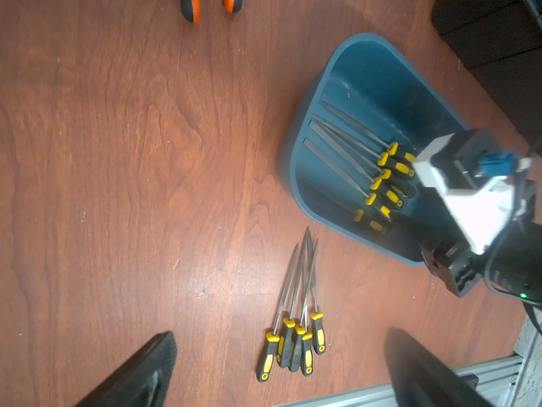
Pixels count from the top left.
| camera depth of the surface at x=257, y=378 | 299 mm |
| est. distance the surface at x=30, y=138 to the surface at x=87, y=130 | 39 mm |
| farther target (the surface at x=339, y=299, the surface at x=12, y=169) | the surface at x=339, y=299 |
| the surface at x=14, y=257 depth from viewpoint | 207 mm |
